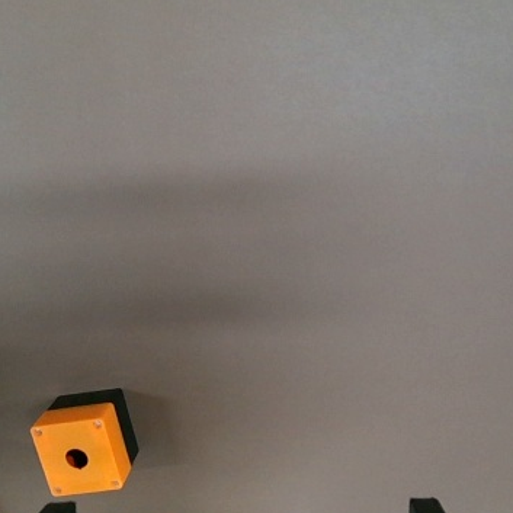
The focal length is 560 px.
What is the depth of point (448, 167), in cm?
49.6
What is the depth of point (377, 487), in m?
0.605
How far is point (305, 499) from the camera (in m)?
0.613
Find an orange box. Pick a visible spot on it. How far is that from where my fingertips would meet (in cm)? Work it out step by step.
Where the fingertips would meet: at (244, 507), depth ≈ 16.4 cm
Orange box: at (85, 442), depth ≈ 52.4 cm
Ahead = object depth − fingertip depth = 52.4 − 16.4 = 36.0 cm
Right of the fingertips ≈ -17.3 cm
Down from the fingertips ≈ 7.1 cm
Straight-line distance = √(ahead² + right² + down²) = √(36.0² + (-17.3)² + 7.1²) = 40.6 cm
